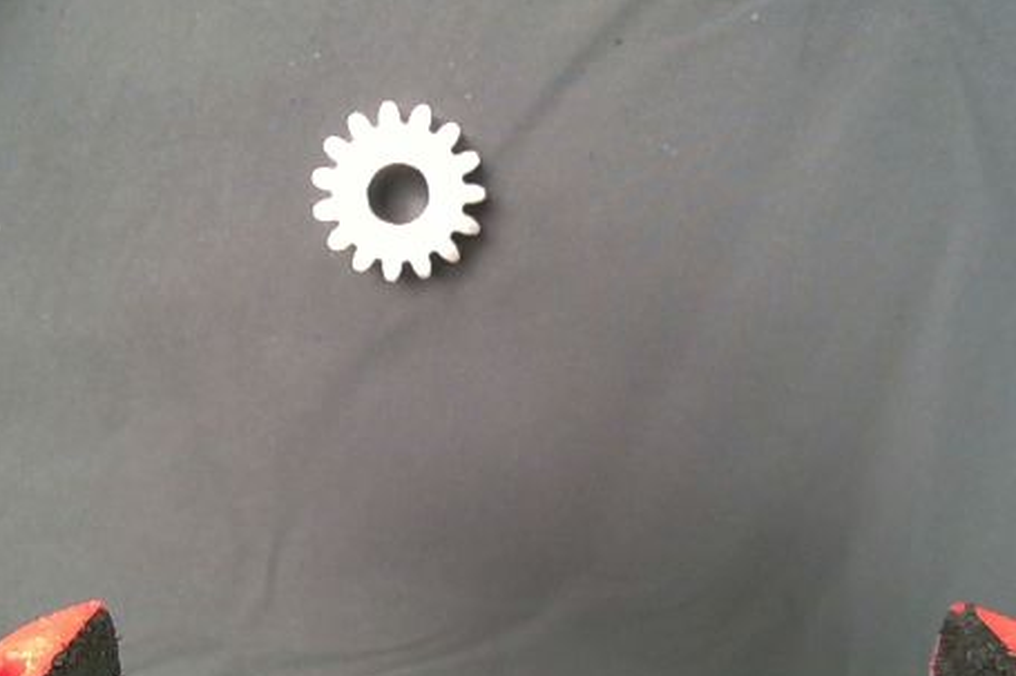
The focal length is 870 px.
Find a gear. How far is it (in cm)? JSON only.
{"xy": [389, 146], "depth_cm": 20.3}
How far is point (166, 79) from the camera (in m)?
0.222
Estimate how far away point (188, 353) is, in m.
0.241
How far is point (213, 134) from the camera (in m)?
0.225
